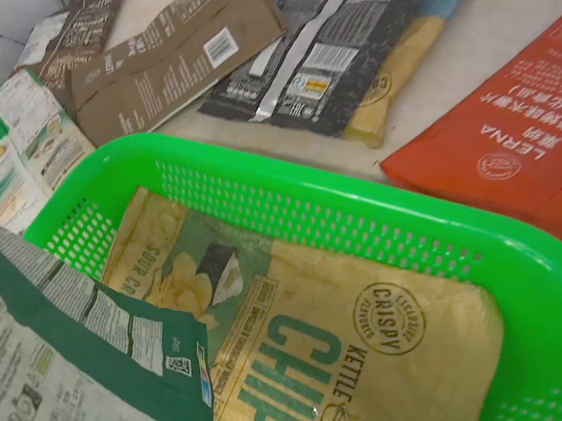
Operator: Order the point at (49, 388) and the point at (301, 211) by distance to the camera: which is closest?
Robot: point at (49, 388)
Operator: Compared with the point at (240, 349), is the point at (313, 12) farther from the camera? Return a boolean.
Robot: true
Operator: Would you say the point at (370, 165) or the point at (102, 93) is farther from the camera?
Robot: point at (102, 93)
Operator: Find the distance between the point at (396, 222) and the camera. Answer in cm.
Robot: 30
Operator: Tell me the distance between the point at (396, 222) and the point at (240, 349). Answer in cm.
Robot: 14
